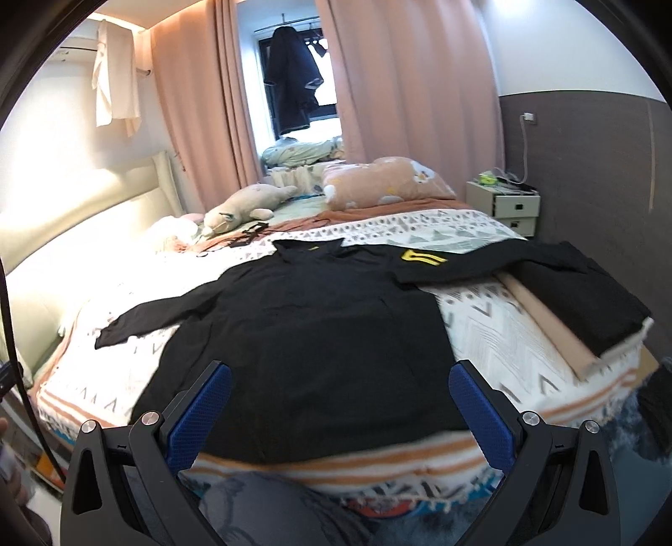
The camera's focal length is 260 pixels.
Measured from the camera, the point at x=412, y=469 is 11 inches away.
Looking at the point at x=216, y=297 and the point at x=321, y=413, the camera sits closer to the point at x=321, y=413.
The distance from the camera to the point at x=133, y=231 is 48 inches.
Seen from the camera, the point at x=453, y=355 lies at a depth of 14 inches.
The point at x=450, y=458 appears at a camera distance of 10 inches.
